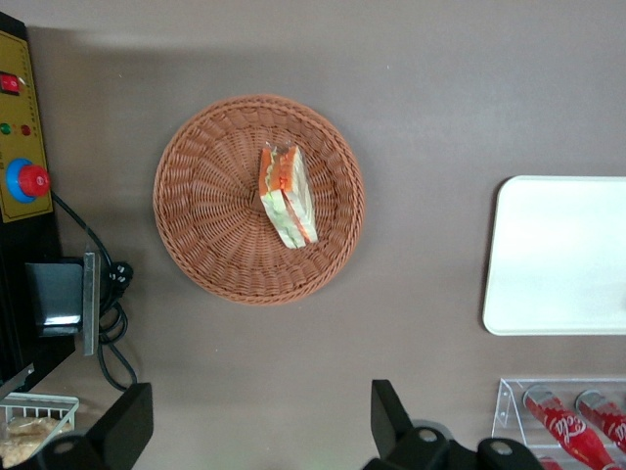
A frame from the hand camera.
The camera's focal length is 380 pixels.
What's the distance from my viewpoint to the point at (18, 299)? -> 45.7 centimetres
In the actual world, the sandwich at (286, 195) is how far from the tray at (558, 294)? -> 49.3 centimetres
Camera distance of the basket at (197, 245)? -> 55.9 centimetres
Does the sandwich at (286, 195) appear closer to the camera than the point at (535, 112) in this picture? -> Yes
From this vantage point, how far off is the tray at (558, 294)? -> 62.8 centimetres
